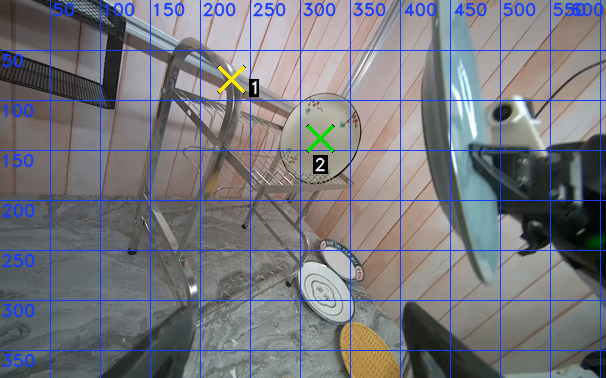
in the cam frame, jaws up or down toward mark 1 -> To be aimed dead at mark 1, I should move in my camera view up.
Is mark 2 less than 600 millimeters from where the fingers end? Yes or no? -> yes
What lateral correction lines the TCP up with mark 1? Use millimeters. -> Centering the tool tip on mark 1 calls for a sideways translation of 69 millimeters left.
